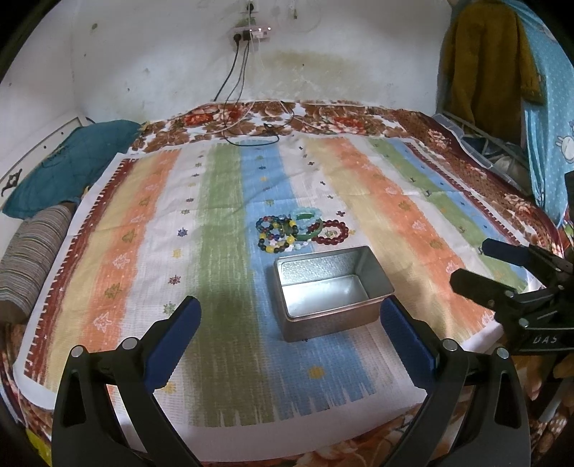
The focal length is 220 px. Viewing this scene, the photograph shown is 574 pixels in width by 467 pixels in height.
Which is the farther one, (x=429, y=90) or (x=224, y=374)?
(x=429, y=90)

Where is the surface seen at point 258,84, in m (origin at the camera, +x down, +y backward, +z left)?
(-0.726, -0.863, 0.153)

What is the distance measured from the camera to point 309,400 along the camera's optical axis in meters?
0.20

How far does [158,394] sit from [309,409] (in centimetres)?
18.6

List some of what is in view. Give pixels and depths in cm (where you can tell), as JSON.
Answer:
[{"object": "teal pillow", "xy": [72, 161]}, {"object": "brown floral blanket", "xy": [323, 115], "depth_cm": 90.2}, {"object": "empty metal tin", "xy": [331, 291], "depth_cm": 32.5}, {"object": "green bangle", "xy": [309, 235]}, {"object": "striped bolster", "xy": [32, 259]}, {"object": "striped cloth", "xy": [215, 223], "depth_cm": 42.7}]

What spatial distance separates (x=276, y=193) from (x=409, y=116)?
102.7 cm

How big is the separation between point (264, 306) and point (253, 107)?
3.067 feet

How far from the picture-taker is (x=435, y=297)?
312 mm

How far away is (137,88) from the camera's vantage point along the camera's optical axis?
0.70m

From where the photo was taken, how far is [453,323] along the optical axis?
0.27 metres

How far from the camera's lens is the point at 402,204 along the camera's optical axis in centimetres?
50.7

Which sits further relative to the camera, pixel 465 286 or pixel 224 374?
pixel 224 374

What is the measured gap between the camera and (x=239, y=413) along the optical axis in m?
0.19

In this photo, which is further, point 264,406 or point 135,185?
point 135,185

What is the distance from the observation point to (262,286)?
329 mm

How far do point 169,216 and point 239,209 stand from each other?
15.9 centimetres

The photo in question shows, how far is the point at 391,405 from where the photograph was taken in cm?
18.4

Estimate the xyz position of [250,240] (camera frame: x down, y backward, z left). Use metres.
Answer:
(0.007, -0.400, 0.074)
